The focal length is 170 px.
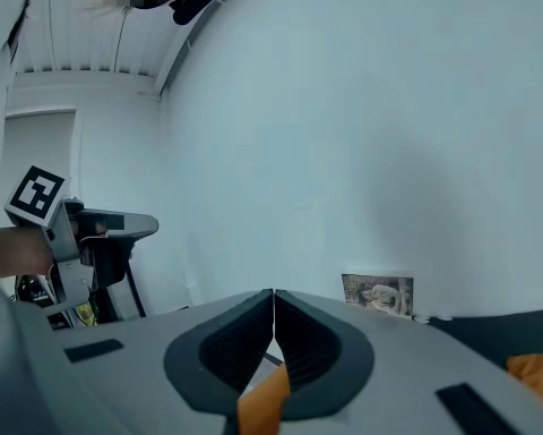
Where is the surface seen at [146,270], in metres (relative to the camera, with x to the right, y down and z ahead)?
(-1.305, 0.550, 1.530)

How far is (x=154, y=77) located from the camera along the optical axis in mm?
1616

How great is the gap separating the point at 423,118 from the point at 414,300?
470 mm

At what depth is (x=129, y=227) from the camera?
0.583 feet

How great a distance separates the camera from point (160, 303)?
1571 mm

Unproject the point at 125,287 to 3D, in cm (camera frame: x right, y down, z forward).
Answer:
(-144.1, 68.5, 132.7)

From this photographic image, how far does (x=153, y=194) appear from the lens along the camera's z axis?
1.655 metres

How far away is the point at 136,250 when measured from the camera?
1.487 meters

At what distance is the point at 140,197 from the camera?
1.569m

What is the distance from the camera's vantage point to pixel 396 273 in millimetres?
386

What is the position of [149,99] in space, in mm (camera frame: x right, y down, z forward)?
(-1515, -1458, 1615)

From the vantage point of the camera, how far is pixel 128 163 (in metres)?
1.490

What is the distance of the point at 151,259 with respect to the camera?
1.574 metres
